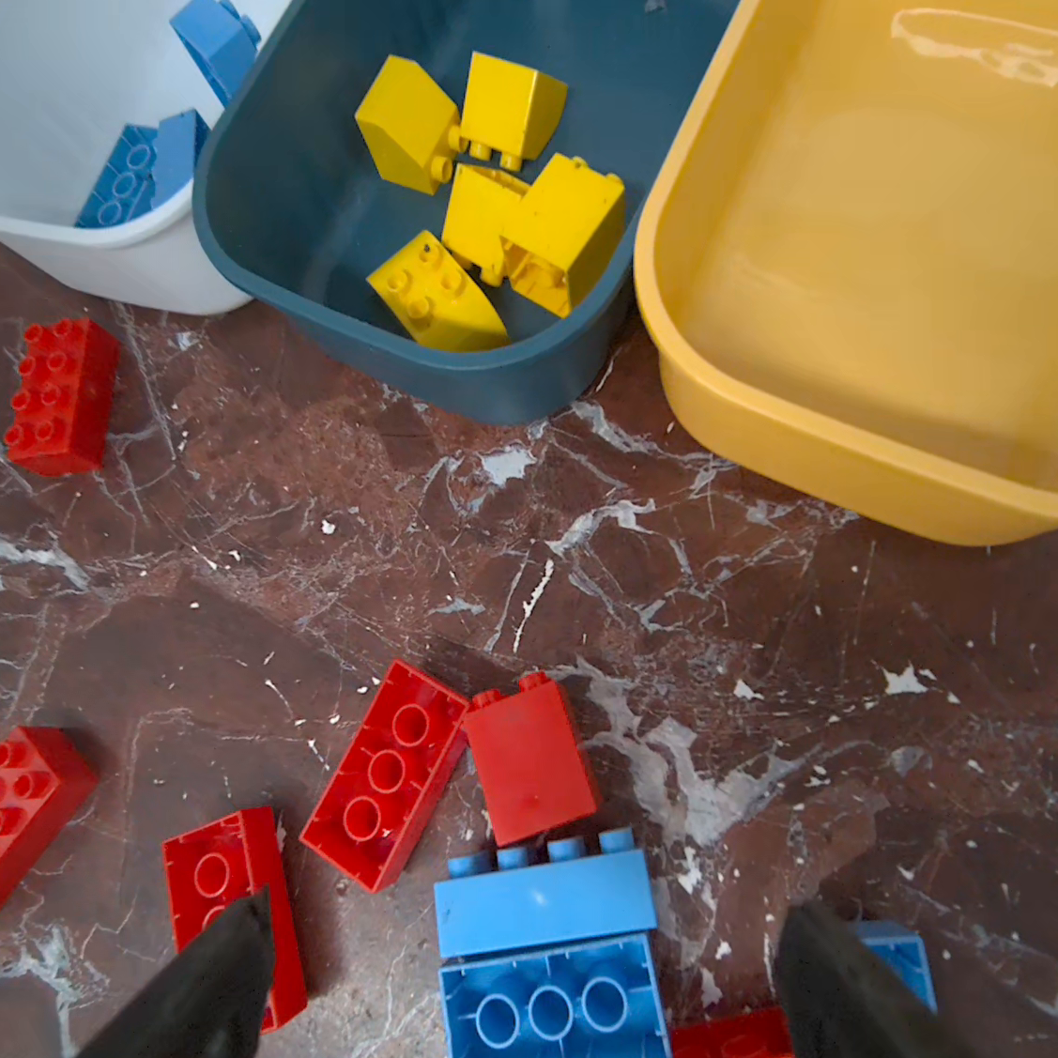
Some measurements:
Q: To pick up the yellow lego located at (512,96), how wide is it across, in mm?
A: I'd estimate 39 mm.
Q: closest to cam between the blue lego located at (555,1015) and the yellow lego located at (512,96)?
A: The nearer one is the blue lego.
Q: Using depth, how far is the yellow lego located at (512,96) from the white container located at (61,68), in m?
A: About 0.236 m apart.
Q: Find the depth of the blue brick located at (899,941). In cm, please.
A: 17.1 cm.
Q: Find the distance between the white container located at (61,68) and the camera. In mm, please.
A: Around 314 mm.
